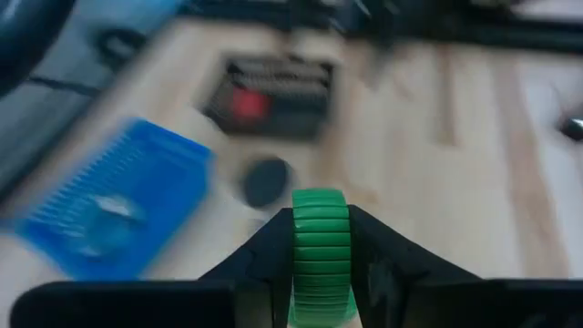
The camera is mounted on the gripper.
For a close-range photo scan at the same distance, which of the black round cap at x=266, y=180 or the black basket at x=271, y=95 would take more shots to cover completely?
the black basket

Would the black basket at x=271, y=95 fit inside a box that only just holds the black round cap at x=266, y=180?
no

